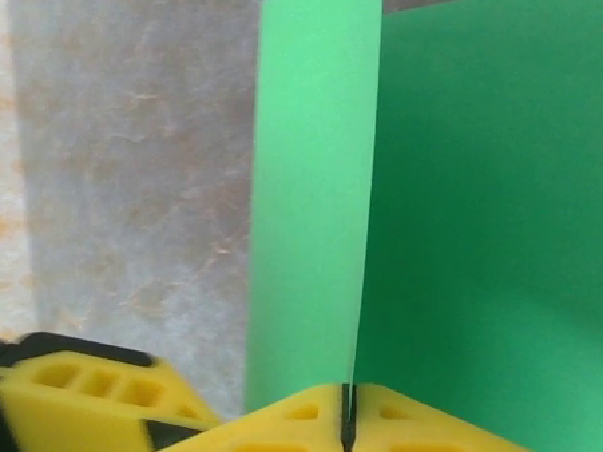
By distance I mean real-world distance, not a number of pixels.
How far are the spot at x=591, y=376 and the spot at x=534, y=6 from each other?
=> around 7.6 cm
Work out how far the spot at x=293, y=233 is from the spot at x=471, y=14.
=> around 9.1 cm
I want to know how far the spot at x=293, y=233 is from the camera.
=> around 17.8 cm
